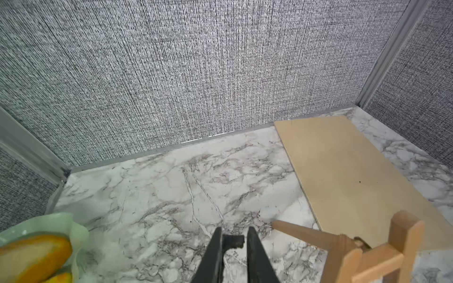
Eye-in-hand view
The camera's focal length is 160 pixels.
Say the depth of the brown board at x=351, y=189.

42.2 centimeters.

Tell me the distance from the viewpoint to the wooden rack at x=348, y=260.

13.1 centimeters.

